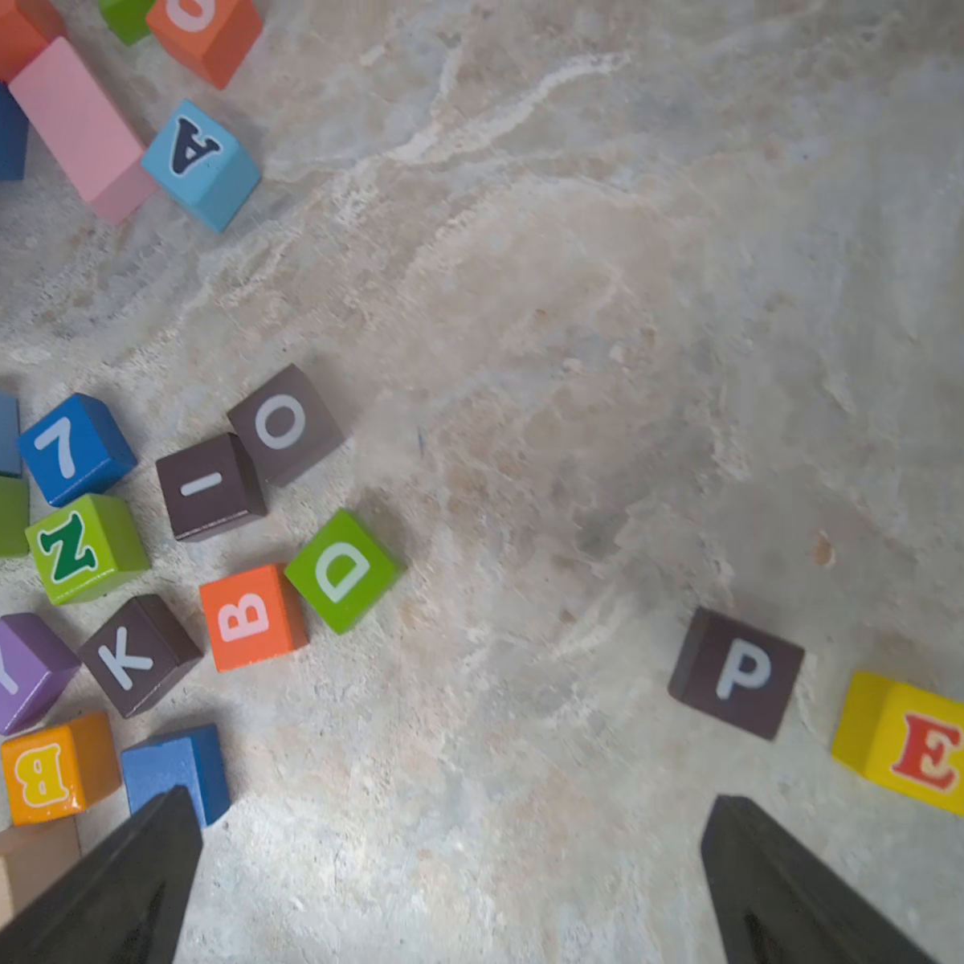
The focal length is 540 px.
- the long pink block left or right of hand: left
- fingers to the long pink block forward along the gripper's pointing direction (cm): 19.0
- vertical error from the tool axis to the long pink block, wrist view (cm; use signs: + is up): 12.2
